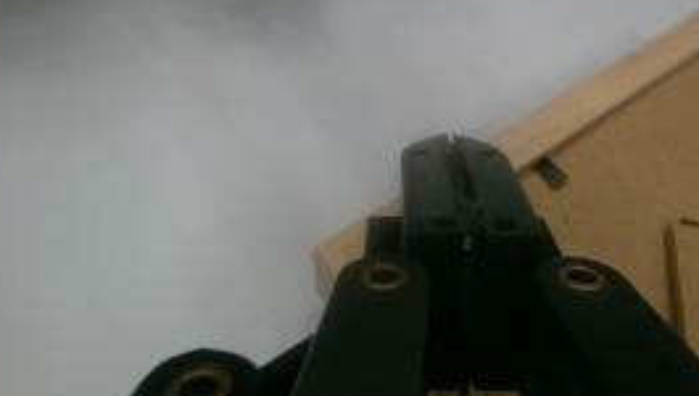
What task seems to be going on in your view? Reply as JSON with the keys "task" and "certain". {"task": "unclear; possibly approaching or handling a wooden board or frame", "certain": false}
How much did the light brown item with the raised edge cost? I can't tell its price from the photo.
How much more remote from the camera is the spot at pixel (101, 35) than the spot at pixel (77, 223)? 2.7 centimetres.
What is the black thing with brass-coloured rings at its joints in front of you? Your gripper
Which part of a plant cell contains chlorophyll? The chloroplasts
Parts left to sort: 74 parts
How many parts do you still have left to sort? There are 74 parts left to sort.
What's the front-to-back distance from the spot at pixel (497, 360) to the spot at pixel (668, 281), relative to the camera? 4.5 centimetres.
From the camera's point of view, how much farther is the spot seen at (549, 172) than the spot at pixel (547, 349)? 7.1 centimetres.
